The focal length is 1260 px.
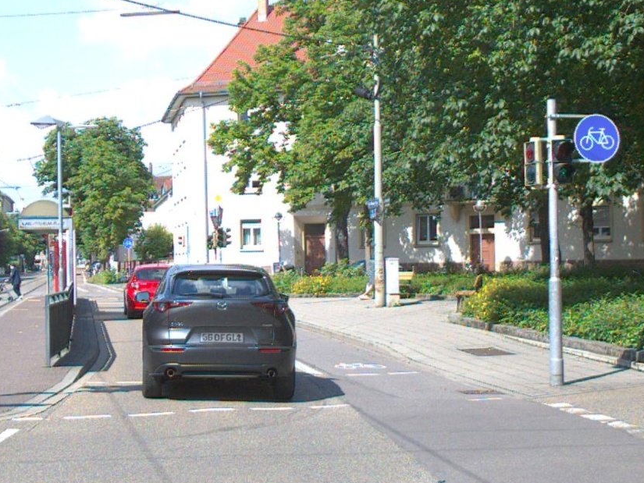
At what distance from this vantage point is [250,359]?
537 inches

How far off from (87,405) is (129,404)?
0.48 m

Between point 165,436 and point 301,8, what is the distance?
51151mm

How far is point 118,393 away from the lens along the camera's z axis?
14967 millimetres

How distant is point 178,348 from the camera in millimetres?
13949

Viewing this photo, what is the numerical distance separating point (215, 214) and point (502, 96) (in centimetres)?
4289

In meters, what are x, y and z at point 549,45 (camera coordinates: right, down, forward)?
(3.71, -3.06, 21.12)

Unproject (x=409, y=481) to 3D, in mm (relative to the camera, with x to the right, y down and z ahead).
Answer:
(618, 1630, 9045)

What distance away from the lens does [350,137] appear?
4320 centimetres

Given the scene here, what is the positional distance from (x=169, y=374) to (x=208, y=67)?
57868 millimetres

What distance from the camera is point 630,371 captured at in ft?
57.8

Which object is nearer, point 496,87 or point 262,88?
point 496,87

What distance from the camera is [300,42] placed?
62.0m

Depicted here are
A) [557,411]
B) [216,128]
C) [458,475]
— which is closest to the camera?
[458,475]

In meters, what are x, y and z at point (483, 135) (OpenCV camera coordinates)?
(2.75, -1.74, 21.92)

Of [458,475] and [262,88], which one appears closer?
[458,475]

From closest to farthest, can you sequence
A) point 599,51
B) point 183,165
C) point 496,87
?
point 599,51
point 496,87
point 183,165

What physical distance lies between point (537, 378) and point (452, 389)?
1.53 meters

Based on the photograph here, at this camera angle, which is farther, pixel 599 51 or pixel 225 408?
pixel 599 51

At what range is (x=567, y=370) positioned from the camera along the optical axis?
1803cm

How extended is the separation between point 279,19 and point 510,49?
5348 centimetres

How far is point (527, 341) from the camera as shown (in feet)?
73.3

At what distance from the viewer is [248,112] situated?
68.9 metres
